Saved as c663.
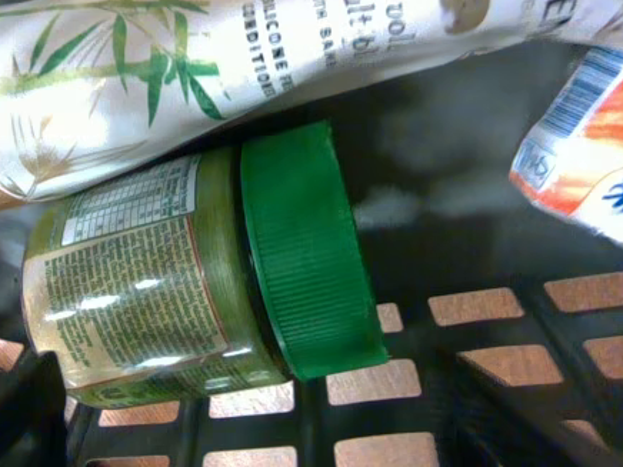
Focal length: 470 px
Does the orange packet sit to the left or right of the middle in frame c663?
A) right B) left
A

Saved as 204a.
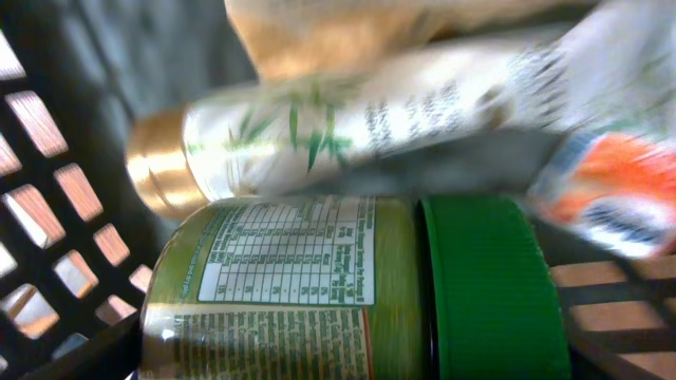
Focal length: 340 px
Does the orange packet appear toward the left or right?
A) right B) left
A

